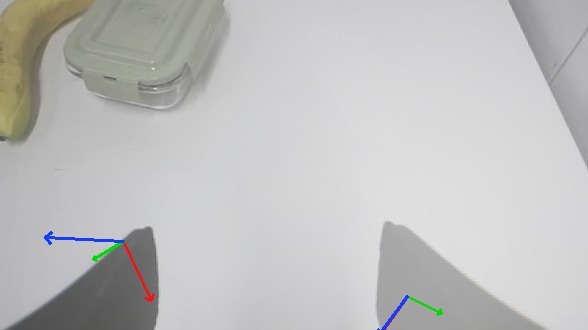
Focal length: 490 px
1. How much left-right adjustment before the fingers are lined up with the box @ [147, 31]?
left 9.4 cm
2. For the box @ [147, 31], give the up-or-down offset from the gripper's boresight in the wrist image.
up 0.1 cm
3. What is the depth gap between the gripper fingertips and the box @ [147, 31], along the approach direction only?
32.3 cm
